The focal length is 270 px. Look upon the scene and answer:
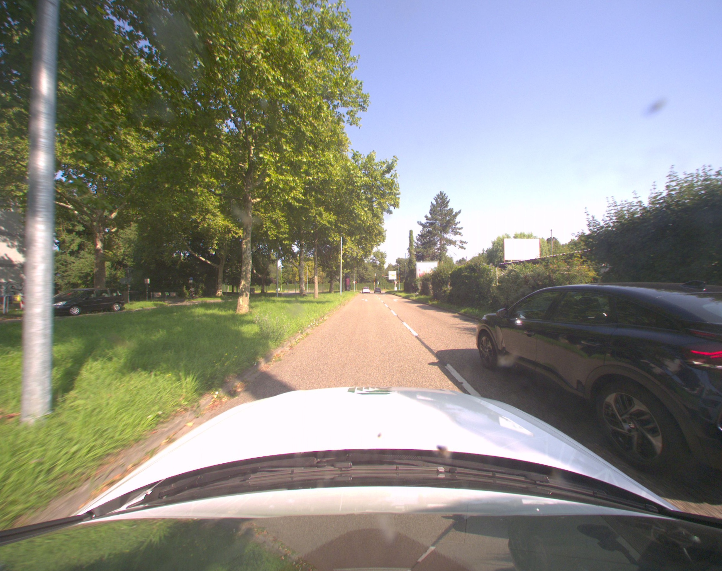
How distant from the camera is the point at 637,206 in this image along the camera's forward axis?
648 centimetres

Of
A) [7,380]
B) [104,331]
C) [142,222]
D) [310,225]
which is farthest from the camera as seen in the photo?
[142,222]

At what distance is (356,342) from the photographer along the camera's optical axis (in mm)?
7439

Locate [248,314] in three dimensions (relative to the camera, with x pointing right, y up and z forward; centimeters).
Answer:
(-486, -123, 1113)

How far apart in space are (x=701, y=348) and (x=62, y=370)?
698cm

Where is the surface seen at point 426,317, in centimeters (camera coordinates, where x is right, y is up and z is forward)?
(295, -161, 1326)

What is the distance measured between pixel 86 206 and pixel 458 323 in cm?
1107

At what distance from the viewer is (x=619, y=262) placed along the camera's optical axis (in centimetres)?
622

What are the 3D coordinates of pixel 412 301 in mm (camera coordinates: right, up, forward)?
(4609, -1713, 26657)

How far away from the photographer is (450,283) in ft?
62.0

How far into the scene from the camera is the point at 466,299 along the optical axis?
16.1 m

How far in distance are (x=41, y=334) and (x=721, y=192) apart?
45.8 ft

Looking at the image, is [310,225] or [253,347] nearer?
[253,347]

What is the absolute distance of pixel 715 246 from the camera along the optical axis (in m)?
4.56

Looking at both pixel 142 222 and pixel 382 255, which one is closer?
pixel 142 222

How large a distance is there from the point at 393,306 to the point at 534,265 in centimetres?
1154

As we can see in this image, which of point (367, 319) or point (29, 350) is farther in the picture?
point (367, 319)

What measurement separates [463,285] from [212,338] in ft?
46.6

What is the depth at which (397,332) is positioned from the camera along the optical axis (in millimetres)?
8991

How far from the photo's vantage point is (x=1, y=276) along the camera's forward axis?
78.1ft

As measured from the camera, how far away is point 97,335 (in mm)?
6791

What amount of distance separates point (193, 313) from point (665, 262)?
1446cm

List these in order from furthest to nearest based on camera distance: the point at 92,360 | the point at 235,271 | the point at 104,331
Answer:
the point at 235,271
the point at 104,331
the point at 92,360
